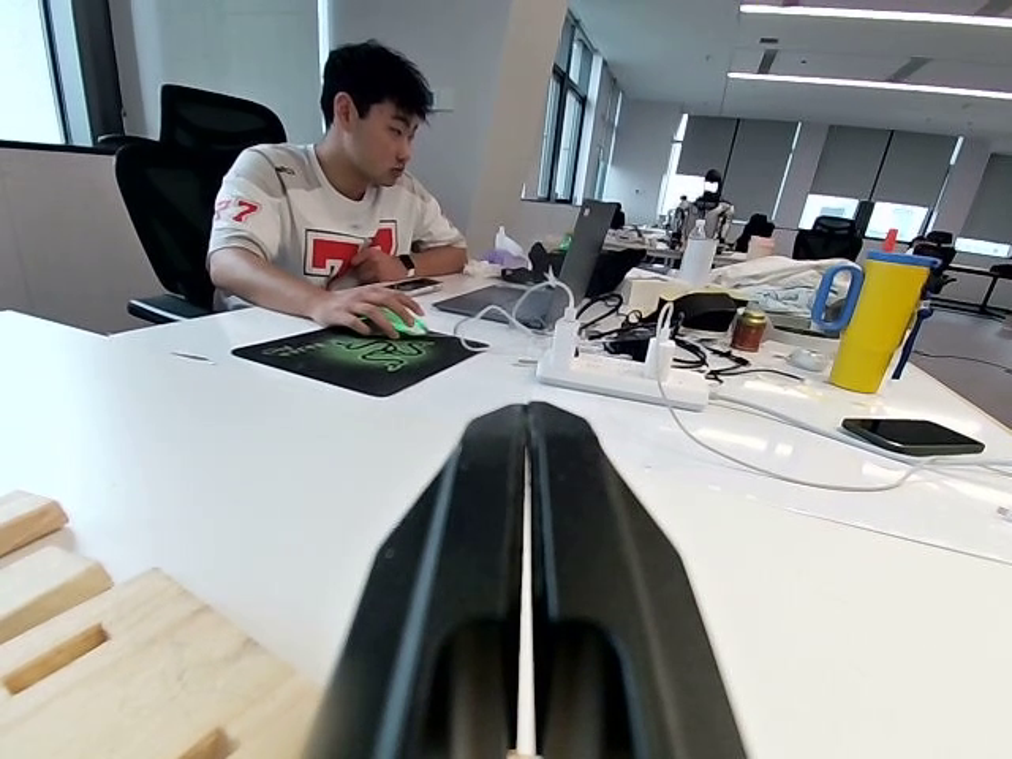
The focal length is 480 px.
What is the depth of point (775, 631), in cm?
27.6
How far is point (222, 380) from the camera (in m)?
0.532
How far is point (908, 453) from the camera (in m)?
0.532
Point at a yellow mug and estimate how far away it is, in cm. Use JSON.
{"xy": [868, 324], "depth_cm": 69.6}
